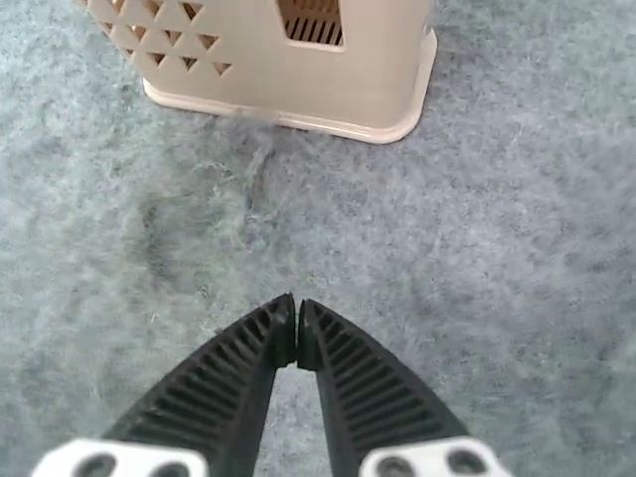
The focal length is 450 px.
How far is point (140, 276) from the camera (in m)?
0.195
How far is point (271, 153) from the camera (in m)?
0.206
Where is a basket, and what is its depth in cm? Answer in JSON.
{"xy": [334, 67], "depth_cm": 16.5}
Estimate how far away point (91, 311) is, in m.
0.192
